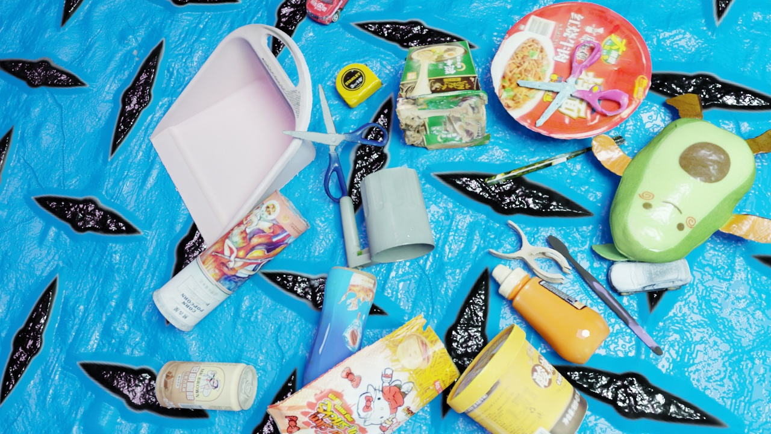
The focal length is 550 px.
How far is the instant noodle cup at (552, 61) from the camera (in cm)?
72.4
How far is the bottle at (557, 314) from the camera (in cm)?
66.2
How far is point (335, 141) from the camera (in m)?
0.723
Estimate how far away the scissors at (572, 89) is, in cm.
68.0
